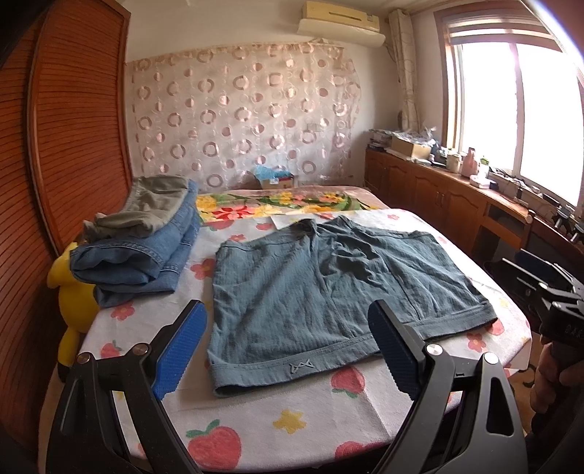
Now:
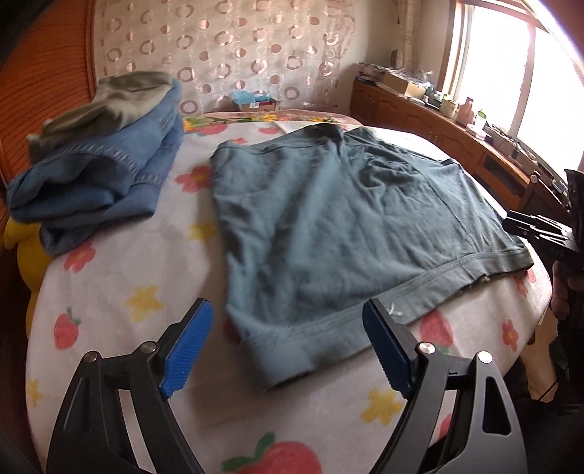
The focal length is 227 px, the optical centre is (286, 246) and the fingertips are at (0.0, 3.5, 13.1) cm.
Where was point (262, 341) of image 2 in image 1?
[219, 366]
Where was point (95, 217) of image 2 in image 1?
[135, 289]
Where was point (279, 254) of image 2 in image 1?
[243, 324]
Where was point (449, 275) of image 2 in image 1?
[370, 342]
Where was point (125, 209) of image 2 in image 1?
[155, 286]
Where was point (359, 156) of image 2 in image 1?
[327, 247]
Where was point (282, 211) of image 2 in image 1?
[253, 296]
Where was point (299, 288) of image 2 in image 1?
[250, 345]
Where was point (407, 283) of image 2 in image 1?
[328, 346]
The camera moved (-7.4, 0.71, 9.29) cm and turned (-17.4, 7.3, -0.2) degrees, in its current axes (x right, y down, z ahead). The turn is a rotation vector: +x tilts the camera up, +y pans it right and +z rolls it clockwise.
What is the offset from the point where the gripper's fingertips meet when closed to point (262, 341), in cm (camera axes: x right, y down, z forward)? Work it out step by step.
Match in image 1: (219, 366)
Lens distortion: too large to triangulate
Depth by eye ~ 10.3 cm
Right of the camera ~ -1.2 cm
Down from the camera ~ 4.6 cm
Offset = (right, down, depth) - fingertips = (-1.2, 4.6, 10.3) - (0.0, 3.5, 13.1) = (-1.2, 1.1, -2.8) cm
Is that point where the fingertips would close? maybe
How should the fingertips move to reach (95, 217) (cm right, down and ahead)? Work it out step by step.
Match in image 1: (135, 289)
Lens distortion: too large to triangulate
Depth by eye ~ 14.5 cm
Right of the camera ~ -16.8 cm
Down from the camera ~ -2.6 cm
Offset = (right, down, depth) - fingertips = (-16.8, -2.6, 14.5) - (0.0, 3.5, 13.1) = (-16.8, -6.1, 1.4) cm
Is that point where the fingertips would close? no
